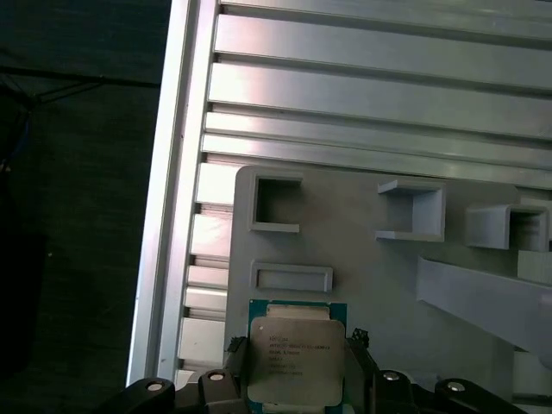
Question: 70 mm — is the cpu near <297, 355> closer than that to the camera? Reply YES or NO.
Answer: NO.

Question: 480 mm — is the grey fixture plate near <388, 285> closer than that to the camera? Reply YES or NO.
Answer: YES.

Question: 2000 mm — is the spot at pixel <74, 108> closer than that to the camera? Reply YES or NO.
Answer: YES.

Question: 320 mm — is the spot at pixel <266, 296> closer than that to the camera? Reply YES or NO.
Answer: YES.

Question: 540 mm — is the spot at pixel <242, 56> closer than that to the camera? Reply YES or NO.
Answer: YES.

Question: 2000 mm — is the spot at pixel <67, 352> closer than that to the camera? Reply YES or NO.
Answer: YES.

